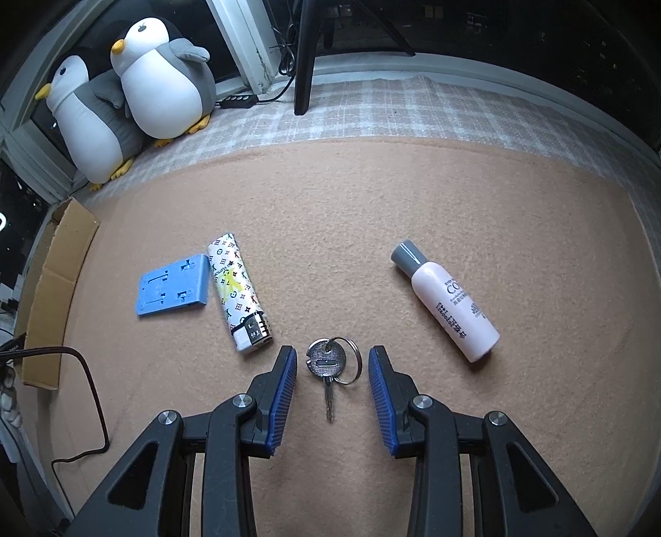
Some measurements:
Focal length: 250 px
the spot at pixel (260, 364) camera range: 137 millimetres
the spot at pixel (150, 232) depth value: 201 millimetres
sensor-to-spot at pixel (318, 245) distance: 158 millimetres
